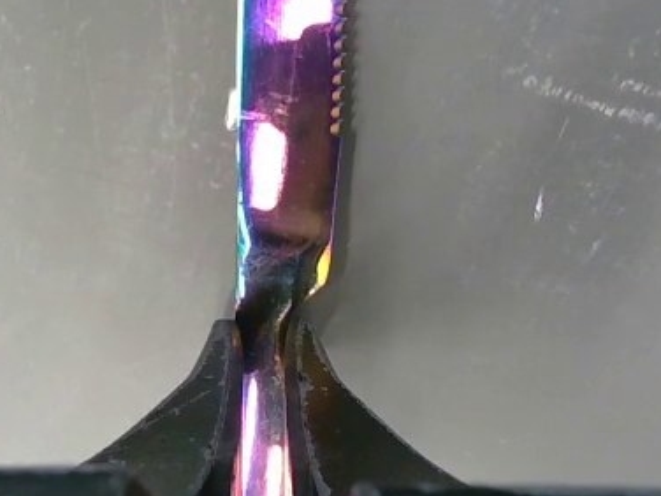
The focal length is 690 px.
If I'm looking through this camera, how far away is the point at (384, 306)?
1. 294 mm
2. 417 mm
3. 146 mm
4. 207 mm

3

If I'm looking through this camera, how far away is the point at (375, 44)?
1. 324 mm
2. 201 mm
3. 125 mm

3

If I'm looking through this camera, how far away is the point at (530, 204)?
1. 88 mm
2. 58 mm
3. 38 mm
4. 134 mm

4

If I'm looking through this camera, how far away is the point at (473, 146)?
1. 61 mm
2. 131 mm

2

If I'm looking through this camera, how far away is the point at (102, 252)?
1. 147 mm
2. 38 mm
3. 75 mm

1

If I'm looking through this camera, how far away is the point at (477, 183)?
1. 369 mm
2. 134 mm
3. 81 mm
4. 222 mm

2

